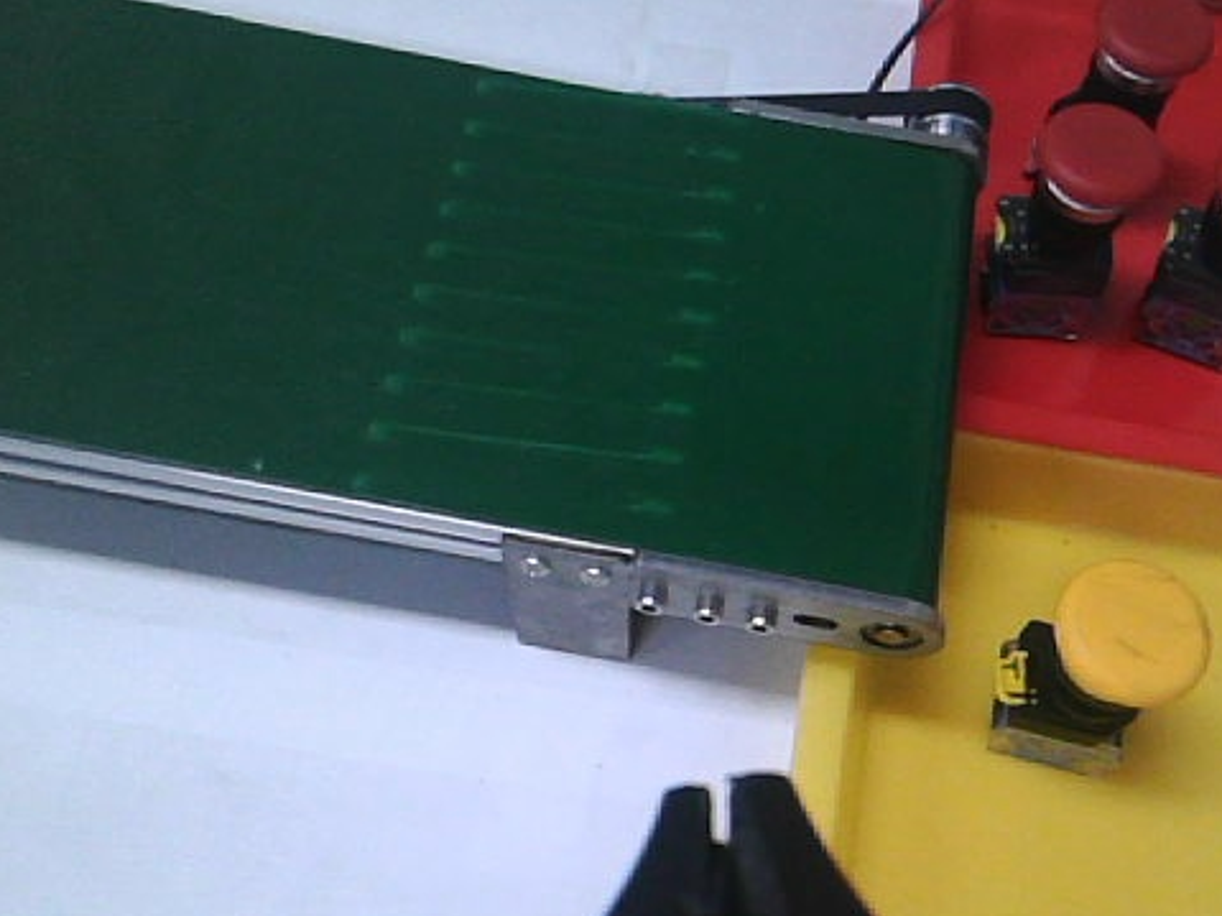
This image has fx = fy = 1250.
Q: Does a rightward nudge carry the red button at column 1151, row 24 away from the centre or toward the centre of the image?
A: away from the centre
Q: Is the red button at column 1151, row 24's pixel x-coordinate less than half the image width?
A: no
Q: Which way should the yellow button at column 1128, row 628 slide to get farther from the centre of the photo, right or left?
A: right
